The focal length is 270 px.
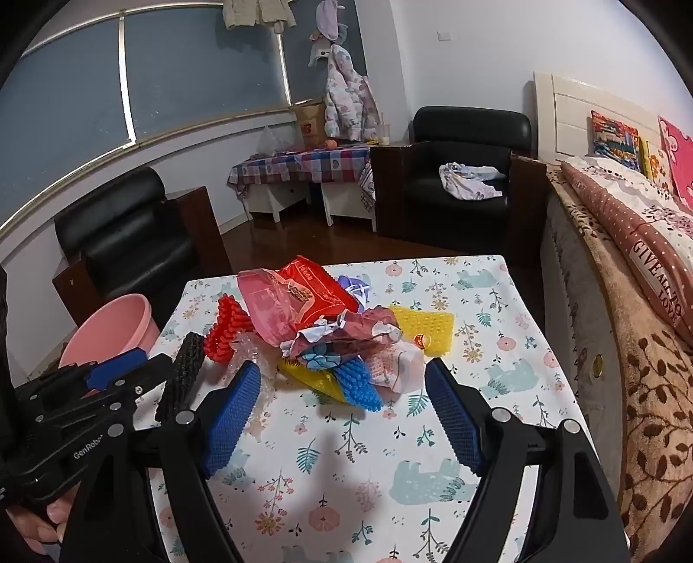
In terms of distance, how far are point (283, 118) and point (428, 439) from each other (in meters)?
2.722

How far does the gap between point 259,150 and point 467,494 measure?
2300mm

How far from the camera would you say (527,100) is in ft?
3.479

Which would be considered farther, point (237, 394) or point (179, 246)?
point (179, 246)

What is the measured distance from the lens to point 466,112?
127.0 cm

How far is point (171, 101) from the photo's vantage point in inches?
48.12

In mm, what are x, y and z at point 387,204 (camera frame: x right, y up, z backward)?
(234, 480, -1369)

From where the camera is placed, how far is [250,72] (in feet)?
5.353

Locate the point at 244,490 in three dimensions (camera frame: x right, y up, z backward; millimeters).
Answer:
(-79, -157, -158)

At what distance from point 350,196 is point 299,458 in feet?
5.164

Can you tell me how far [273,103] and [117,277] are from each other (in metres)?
2.054

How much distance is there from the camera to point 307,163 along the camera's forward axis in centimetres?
152.5

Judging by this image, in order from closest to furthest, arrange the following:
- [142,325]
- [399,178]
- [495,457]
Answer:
[495,457], [142,325], [399,178]

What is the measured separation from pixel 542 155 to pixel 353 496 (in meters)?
1.828

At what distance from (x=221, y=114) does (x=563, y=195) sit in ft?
7.460

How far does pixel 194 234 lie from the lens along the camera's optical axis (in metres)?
1.131

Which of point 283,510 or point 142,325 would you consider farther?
point 142,325

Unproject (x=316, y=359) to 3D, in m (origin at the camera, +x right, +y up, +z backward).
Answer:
(-0.021, -0.051, -0.200)

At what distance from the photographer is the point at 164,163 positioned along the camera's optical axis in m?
1.401

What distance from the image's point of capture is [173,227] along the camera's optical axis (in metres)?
1.154

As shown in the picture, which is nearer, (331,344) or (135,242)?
(331,344)

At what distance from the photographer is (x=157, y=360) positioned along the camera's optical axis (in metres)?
0.139

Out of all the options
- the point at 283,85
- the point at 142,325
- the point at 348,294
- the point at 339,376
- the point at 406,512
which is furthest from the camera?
the point at 283,85
